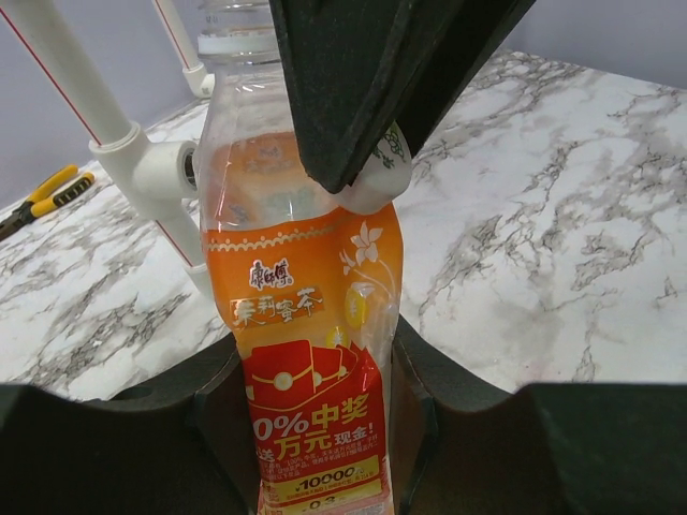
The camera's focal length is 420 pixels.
Input: hey which is further back, pixel column 212, row 452 or pixel column 76, row 422
Output: Pixel column 212, row 452.
Input: How far does the camera sit from pixel column 224, row 444 (metres)?
Output: 0.082m.
Input: How far is pixel column 76, row 422 to pixel column 224, row 444 (metres)?
Output: 0.045m.
